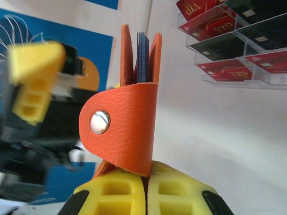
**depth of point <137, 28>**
About 29.7 inches from the camera.

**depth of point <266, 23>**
About 6.6 inches from the camera.

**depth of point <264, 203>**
About 8.5 inches from the camera.

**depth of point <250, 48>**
About 8.2 inches from the camera.

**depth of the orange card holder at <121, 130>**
About 2.7 inches from the camera.

